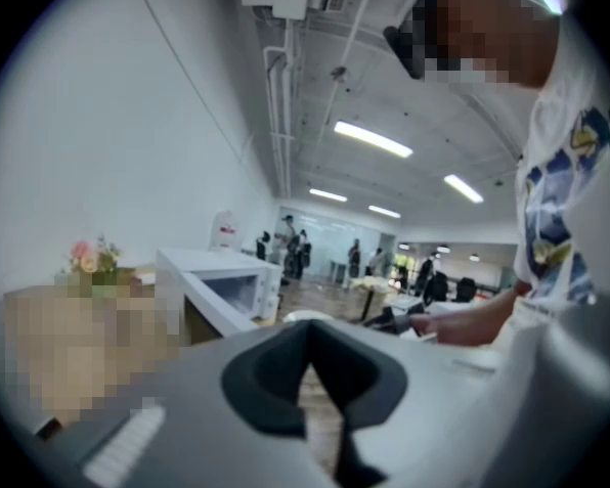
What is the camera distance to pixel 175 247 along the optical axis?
112.0cm

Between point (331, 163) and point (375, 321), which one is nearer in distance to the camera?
point (375, 321)

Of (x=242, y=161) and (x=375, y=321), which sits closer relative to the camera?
(x=375, y=321)

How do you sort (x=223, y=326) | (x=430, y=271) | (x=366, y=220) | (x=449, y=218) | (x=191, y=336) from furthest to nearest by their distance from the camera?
(x=366, y=220), (x=449, y=218), (x=430, y=271), (x=191, y=336), (x=223, y=326)

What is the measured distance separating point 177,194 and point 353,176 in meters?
4.214

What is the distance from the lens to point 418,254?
438.5cm

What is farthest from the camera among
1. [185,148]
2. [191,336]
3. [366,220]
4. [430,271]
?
[366,220]

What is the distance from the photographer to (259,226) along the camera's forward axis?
12.223ft

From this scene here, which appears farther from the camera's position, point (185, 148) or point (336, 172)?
point (336, 172)

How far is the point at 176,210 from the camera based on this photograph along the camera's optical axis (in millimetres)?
1059

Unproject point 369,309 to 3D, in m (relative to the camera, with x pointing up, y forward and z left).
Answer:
(-1.339, 2.877, -1.319)

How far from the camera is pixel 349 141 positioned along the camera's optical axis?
9.235ft

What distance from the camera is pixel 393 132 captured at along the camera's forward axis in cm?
217.5

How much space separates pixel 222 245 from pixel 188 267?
1511mm

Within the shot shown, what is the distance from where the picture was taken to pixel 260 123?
7.101ft

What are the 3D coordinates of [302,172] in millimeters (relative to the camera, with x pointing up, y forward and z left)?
(2116, 4317, 80)

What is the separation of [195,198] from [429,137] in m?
3.590

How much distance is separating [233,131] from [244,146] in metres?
0.383

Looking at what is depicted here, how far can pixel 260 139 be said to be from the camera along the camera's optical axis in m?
2.407

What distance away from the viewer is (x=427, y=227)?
13.329 feet

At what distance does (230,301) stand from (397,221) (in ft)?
18.703

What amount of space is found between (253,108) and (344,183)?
320.1cm

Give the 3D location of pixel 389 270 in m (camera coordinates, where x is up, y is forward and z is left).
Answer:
(-0.886, 4.712, -2.793)
